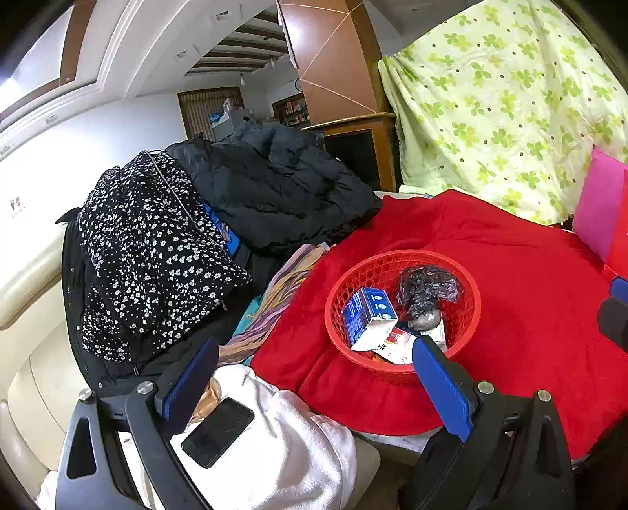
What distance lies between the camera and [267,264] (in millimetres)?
576

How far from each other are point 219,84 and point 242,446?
580.1cm

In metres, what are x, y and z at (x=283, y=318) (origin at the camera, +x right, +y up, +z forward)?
(-0.060, -0.103, 0.480)

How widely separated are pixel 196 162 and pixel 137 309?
0.384 metres

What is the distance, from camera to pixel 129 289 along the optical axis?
0.399 meters

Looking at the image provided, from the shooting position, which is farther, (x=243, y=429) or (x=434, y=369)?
(x=243, y=429)

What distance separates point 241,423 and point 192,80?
5.201 m

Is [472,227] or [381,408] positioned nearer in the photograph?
[381,408]

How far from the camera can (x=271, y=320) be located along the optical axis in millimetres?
479

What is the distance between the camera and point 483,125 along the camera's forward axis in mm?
769

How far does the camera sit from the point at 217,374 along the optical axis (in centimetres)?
42.8

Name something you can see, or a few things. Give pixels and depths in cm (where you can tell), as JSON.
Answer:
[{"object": "black phone", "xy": [218, 432], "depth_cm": 31.7}, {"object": "red blanket", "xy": [530, 274]}, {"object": "crumpled black plastic bag", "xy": [426, 284], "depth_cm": 35.8}, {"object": "white towel", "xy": [283, 463], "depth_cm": 26.0}, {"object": "green clover sheet", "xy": [510, 110]}, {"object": "floral garment", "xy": [149, 251], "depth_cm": 40.0}]

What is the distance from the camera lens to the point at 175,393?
0.217 ft

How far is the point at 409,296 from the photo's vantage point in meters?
0.364

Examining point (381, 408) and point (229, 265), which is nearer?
point (381, 408)

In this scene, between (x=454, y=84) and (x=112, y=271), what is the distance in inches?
58.22

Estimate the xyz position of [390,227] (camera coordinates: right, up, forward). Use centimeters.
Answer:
(25.5, 13.4, 75.7)

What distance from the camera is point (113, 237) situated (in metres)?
0.390
